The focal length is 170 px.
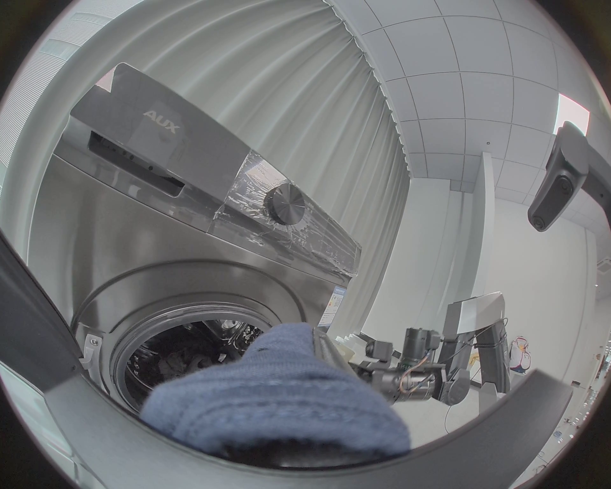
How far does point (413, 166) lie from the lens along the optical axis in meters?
2.404

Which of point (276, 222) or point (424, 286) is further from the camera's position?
point (424, 286)

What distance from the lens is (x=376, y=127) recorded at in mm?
1421

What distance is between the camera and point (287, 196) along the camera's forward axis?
8.82 inches

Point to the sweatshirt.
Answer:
(280, 388)

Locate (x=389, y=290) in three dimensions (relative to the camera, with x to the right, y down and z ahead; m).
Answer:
(1.301, 0.724, 2.315)

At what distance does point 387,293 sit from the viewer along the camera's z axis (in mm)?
2310

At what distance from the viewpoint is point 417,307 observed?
2.034 m

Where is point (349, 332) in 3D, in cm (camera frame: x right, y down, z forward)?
(62.2, 121.4, 204.5)

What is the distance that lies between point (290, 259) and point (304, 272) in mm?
49

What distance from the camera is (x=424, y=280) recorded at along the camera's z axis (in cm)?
209.8

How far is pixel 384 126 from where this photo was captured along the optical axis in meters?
1.550

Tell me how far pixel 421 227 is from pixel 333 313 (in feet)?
8.841

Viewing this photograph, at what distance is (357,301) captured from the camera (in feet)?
6.248

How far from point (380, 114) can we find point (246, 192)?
206.4 centimetres

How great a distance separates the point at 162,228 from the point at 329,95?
4.282 feet

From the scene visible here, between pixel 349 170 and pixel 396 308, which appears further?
pixel 396 308
